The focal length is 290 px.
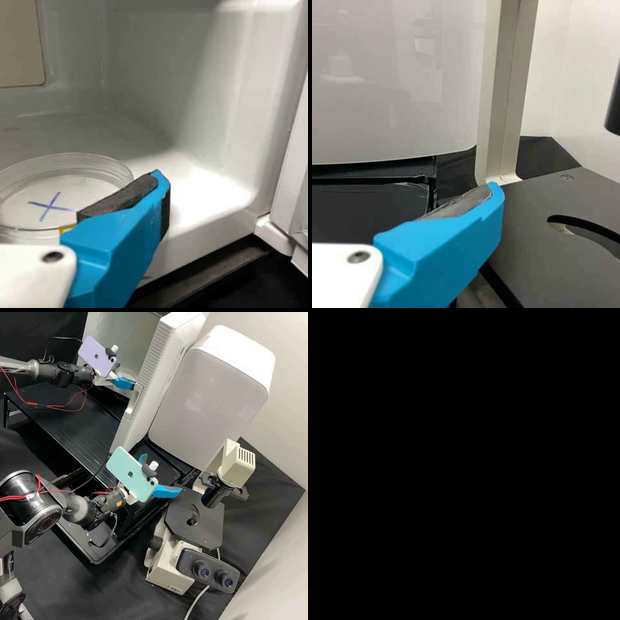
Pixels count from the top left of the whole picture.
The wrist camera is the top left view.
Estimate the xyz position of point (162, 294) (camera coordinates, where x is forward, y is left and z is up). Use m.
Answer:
(0.193, -0.006, -0.093)

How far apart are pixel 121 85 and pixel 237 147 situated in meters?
0.192

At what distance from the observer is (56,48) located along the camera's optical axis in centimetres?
34.9

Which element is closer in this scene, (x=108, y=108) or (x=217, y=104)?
(x=217, y=104)

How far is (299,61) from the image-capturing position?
0.169 m

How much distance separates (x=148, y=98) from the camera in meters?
0.309

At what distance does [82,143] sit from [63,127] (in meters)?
0.052

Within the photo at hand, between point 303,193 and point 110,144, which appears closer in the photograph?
point 303,193

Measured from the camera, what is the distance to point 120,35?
0.333 m

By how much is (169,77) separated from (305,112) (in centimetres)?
12.9

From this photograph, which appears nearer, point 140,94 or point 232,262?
point 232,262

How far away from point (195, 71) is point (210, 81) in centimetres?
2.0

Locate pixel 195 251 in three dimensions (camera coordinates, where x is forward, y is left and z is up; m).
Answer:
(0.199, -0.028, -0.066)

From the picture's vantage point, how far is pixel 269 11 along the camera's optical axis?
170mm

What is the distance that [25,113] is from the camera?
355 millimetres

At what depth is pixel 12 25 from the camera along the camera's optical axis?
31.8cm

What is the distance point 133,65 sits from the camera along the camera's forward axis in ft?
1.050
